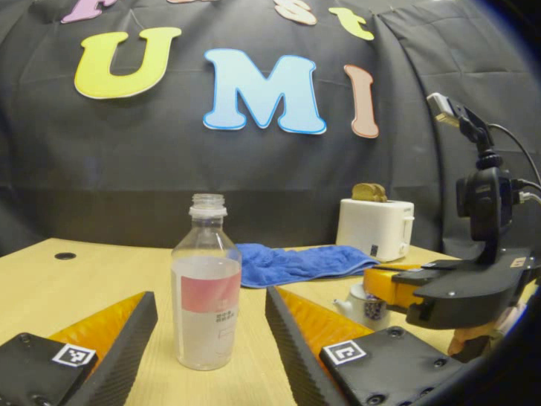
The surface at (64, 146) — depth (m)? 0.460 m.
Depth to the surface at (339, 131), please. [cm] 67.1 cm.
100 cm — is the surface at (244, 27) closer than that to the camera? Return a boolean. True
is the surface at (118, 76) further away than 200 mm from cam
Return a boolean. True
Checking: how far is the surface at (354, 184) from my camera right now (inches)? 27.4 in.
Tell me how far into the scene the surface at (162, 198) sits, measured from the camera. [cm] 55.3 cm.
